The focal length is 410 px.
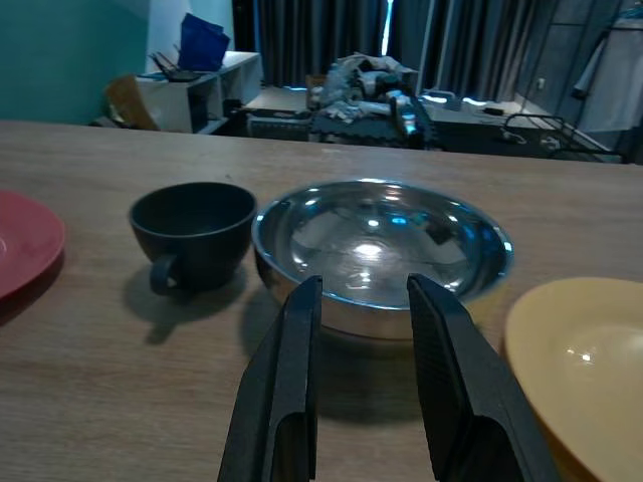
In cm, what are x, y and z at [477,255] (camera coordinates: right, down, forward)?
(11.1, 1.3, 28.6)

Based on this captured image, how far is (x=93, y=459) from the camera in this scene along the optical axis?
0.204 m

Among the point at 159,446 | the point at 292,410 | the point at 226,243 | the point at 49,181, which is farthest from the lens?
the point at 49,181

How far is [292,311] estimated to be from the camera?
0.086 meters

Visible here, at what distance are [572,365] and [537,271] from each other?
119mm

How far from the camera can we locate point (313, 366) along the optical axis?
0.246ft

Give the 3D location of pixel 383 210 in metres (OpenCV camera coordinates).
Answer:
(0.051, -0.021, 0.326)

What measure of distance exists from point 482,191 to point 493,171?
0.286 ft

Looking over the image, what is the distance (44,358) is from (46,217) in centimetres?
16.5

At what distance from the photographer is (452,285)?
279 mm

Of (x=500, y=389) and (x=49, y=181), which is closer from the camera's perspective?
(x=500, y=389)

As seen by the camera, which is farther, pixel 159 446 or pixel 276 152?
pixel 276 152

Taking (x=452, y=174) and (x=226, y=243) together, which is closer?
(x=226, y=243)

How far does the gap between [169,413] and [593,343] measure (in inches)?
10.51

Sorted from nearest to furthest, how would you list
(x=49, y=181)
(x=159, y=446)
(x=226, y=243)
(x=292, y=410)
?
(x=292, y=410)
(x=159, y=446)
(x=226, y=243)
(x=49, y=181)

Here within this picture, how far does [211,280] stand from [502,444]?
27.0cm

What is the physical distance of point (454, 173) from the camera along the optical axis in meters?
0.558

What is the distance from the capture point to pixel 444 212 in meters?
0.316

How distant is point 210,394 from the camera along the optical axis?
0.785ft

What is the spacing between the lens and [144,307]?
29.9 cm

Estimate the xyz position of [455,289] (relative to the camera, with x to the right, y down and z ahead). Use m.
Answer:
(0.092, 0.036, 0.276)

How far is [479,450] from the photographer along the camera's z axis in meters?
0.067

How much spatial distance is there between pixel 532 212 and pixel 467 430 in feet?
1.489
